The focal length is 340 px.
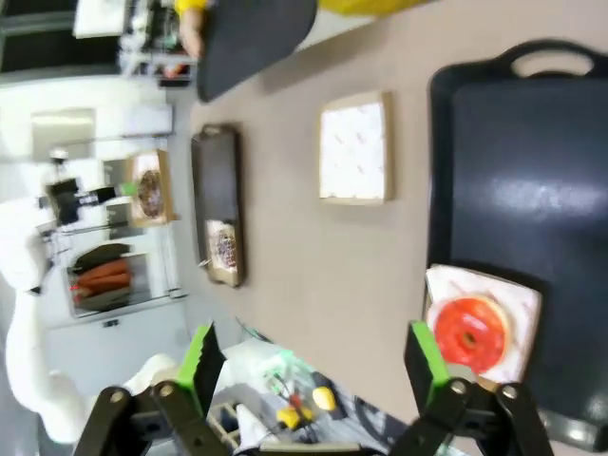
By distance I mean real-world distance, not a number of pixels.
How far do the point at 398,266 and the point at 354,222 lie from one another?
9.7 centimetres

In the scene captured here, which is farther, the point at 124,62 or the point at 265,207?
the point at 124,62

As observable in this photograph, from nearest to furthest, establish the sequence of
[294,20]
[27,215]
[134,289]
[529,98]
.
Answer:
[529,98] < [294,20] < [27,215] < [134,289]

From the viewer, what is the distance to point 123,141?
3601mm

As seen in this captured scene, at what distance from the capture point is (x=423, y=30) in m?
0.361

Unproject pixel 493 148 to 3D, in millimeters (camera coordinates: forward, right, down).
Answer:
(320, 200, -92)

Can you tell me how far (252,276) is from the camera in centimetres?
78.9

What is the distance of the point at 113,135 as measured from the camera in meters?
3.523

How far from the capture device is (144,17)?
7.308ft

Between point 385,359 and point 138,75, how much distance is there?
12.422ft

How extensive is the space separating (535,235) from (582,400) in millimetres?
197

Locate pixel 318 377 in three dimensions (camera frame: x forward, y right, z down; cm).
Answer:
(86.2, 3.6, 37.5)

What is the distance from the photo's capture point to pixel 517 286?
0.297 m

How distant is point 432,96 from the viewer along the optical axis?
1.131 feet

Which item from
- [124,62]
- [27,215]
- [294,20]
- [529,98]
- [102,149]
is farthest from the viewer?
[102,149]

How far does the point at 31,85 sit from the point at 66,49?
2.011 ft

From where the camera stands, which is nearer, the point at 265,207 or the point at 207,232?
the point at 265,207

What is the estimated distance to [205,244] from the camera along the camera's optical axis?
93.9cm

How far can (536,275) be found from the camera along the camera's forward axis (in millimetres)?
298

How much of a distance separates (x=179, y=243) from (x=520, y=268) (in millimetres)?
4091

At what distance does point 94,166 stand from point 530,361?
4.234 meters

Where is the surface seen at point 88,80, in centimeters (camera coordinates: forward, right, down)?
(323.4, -256.9, -184.9)

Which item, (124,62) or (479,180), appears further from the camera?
(124,62)
